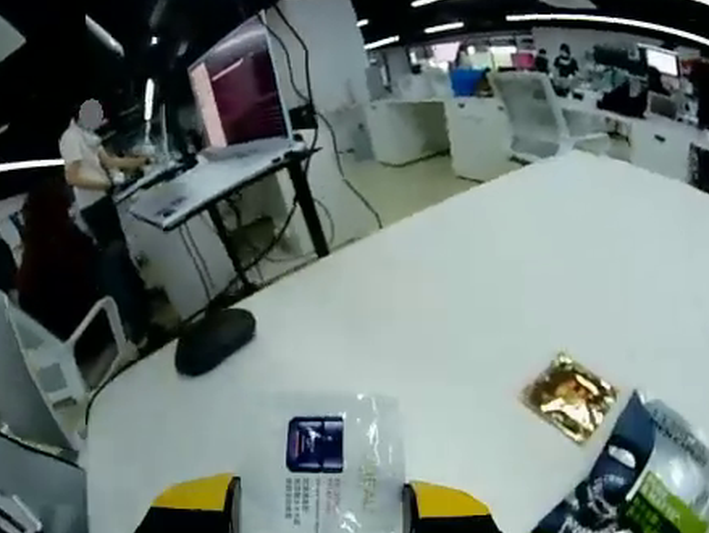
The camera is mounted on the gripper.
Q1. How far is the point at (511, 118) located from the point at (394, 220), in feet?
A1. 3.4 ft

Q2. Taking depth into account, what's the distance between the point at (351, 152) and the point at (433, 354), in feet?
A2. 13.2 ft

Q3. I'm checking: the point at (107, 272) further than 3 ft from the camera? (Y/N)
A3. Y

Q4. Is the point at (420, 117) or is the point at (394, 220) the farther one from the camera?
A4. the point at (420, 117)

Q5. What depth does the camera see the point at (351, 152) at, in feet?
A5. 13.2 ft

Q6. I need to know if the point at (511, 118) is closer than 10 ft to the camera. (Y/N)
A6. Y

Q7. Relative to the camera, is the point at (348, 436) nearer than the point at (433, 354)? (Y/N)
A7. Y

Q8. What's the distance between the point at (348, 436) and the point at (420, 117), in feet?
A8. 11.9 ft

